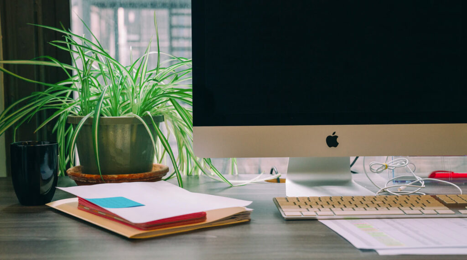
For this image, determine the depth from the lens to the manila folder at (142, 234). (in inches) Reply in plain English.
Around 25.7 inches.
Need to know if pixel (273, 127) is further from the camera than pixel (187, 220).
yes
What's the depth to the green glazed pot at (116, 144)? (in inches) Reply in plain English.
It's roughly 36.1 inches from the lens.
